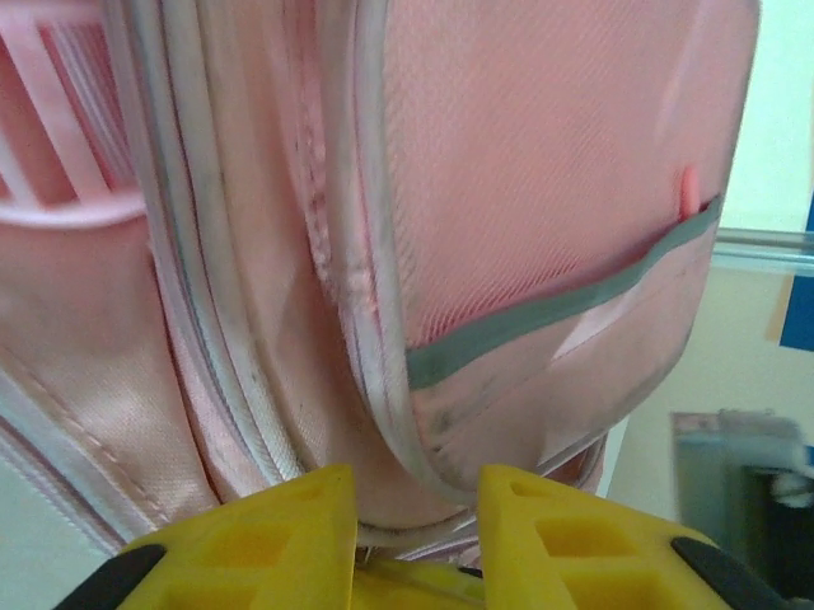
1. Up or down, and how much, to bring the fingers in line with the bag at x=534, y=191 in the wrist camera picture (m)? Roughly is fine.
0.04 up
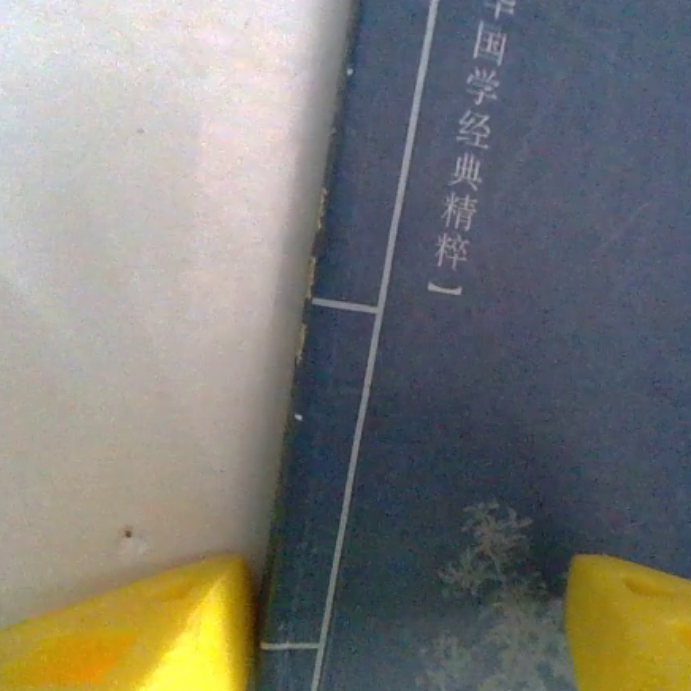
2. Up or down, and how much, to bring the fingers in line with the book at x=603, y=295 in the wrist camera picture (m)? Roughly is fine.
0.04 up
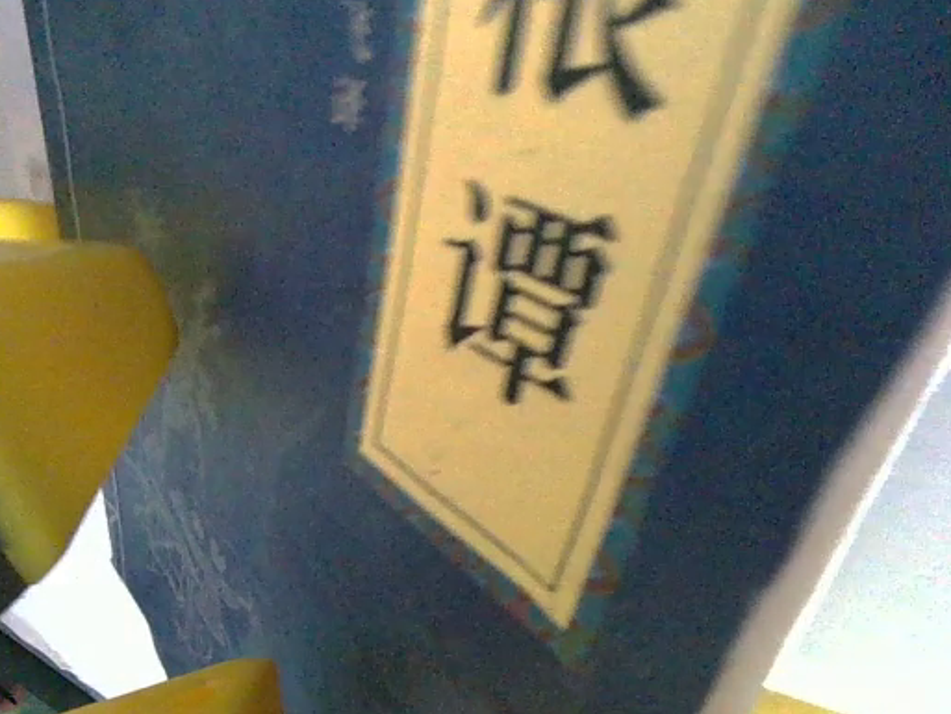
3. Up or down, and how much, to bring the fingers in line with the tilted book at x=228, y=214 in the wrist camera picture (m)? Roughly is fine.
0.06 up
